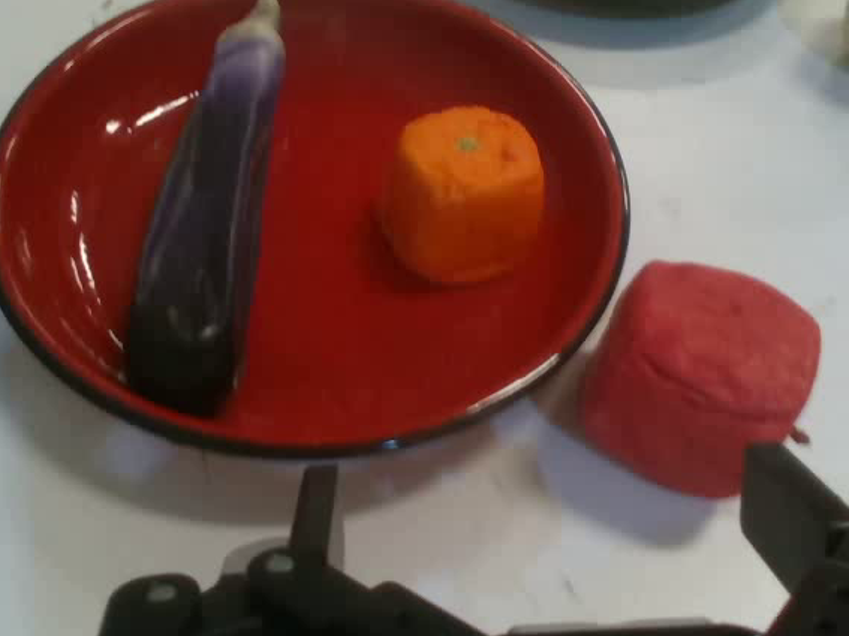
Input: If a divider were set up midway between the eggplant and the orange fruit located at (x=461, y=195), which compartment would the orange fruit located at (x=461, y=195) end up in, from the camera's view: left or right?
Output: Right.
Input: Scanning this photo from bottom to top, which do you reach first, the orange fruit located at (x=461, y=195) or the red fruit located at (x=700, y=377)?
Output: The red fruit.
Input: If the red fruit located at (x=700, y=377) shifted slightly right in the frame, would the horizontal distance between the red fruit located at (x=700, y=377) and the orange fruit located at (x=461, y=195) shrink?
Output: No.
